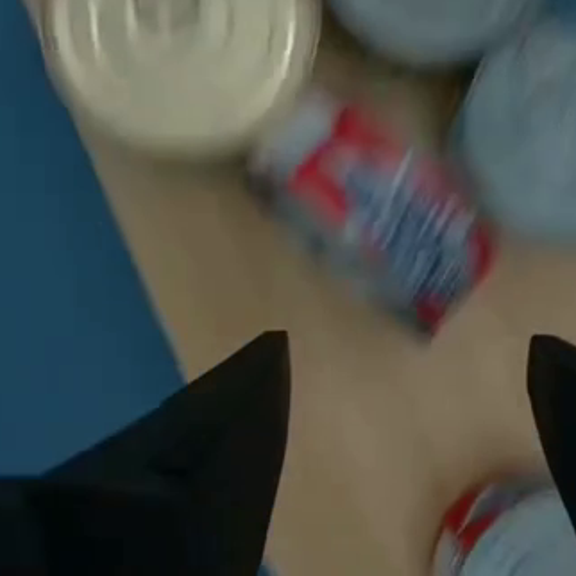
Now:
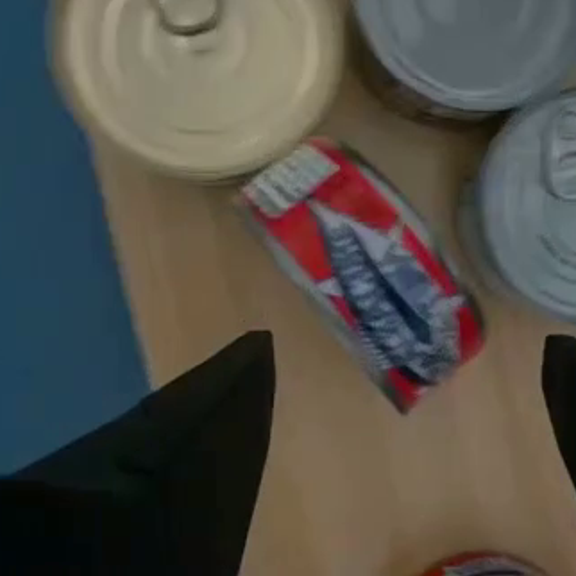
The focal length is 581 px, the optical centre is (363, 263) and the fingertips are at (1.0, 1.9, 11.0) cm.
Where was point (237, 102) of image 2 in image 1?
[229, 73]
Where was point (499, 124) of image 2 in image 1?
[474, 68]
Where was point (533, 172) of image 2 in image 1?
[511, 107]
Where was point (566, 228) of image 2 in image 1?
[549, 153]
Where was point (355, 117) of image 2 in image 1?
[334, 78]
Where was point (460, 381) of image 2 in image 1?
[474, 305]
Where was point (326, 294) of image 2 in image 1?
[342, 243]
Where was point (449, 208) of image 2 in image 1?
[436, 152]
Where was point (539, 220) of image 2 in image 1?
[523, 150]
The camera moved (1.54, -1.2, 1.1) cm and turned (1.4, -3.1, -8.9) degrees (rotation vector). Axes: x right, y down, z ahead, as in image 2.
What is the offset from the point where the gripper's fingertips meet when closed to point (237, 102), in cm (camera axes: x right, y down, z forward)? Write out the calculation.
Same point in image 1: (229, 73)
Lens distortion: small
Corrected for the turn = (229, 73) rotated by (-1.4, 3.1, 8.9) degrees = (292, 75)
Parallax in x = 292 - 237 = 55 px
Pixels from centre = 292 - 363 = -71 px
Depth = (focal length · move right - pixels from centre · move ahead) / parallax = (581 · 1.54 - (-71) · 1.1) / 55 = (894.74 - (-78.1)) / 55 = 972.84 / 55 = 17.7 cm
Right of the camera = (x - centre x) · depth / focal length = (237 - 363) · 17.7 / 581 = -3.8 cm
Down from the camera = (y - centre y) · depth / focal length = (102 - 263) · 17.7 / 581 = -4.9 cm
Offset = (right, down, depth) - fingertips = (-3.8, -4.9, 17.7) - (1.0, 1.9, 11.0) = (-4.8, -6.8, 6.7) cm
Between the fingers? no
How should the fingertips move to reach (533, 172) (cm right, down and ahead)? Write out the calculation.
Same point in image 1: (511, 107)
Lens distortion: small
Corrected for the turn = (511, 107) rotated by (-1.4, 3.1, 8.9) degrees = (566, 147)
Parallax in x = 566 - 533 = 33 px
Pixels from centre = 566 - 363 = 203 px
Depth = (focal length · move right - pixels from centre · move ahead) / parallax = (581 · 1.54 - 203 · 1.1) / 33 = (894.74 - 223.3) / 33 = 671.44 / 33 = 20.3 cm
Right of the camera = (x - centre x) · depth / focal length = (533 - 363) · 20.3 / 581 = 5.9 cm
Down from the camera = (y - centre y) · depth / focal length = (172 - 263) · 20.3 / 581 = -3.2 cm
Offset = (right, down, depth) - fingertips = (5.9, -3.2, 20.3) - (1.0, 1.9, 11.0) = (4.9, -5.1, 9.3) cm
Between the fingers? no
